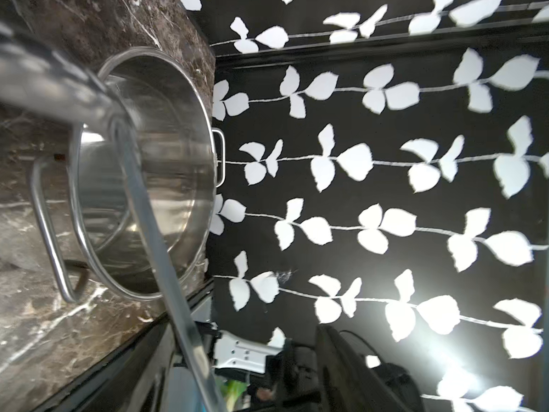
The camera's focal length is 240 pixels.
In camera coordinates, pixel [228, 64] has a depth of 82.5 centimeters.
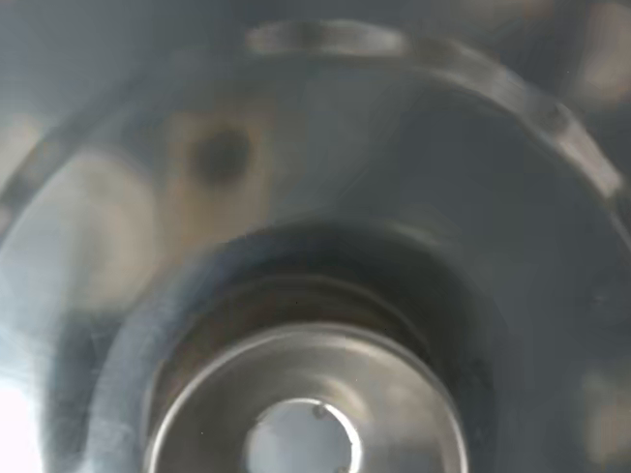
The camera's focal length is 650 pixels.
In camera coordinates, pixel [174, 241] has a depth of 12.2 centimeters.
